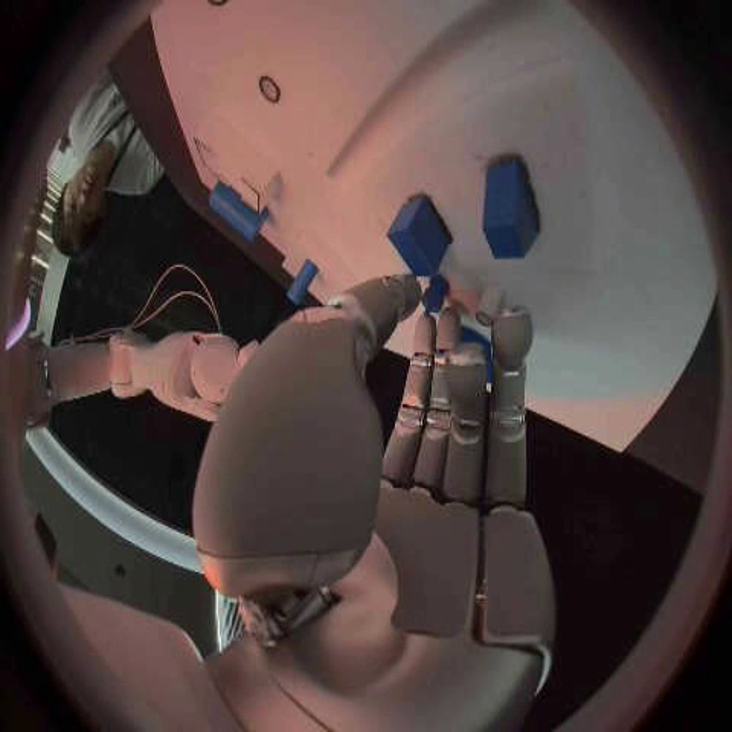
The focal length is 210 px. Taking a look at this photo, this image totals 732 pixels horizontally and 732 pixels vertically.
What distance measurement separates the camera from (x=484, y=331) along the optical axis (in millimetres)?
134

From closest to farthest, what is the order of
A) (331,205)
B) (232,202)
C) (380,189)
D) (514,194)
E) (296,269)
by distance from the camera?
(514,194), (380,189), (331,205), (232,202), (296,269)

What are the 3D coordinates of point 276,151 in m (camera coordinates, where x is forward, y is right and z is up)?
(0.096, -0.059, 0.109)

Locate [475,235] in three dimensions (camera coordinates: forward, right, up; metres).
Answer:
(0.071, 0.043, 0.043)

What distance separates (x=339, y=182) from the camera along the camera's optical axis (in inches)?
3.81

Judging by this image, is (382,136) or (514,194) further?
(382,136)

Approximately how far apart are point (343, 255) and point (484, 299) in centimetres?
12.1

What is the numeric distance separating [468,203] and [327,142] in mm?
64

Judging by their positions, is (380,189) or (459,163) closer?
(459,163)

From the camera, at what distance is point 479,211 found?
0.200 feet

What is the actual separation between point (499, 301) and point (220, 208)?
0.253m

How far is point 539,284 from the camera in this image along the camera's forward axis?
71 mm

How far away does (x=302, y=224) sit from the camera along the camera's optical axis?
0.165 metres

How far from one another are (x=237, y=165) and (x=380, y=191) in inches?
4.26

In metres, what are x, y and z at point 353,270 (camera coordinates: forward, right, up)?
(0.181, -0.015, 0.070)

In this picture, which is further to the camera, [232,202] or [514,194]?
[232,202]

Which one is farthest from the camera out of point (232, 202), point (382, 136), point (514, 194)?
point (232, 202)

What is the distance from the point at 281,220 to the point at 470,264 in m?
0.188

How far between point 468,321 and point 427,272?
0.075m

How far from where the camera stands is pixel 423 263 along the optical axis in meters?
0.076

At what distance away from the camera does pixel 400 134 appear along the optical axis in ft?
0.186

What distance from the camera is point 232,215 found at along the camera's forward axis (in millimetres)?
164

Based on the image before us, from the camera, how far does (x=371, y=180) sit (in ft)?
0.274
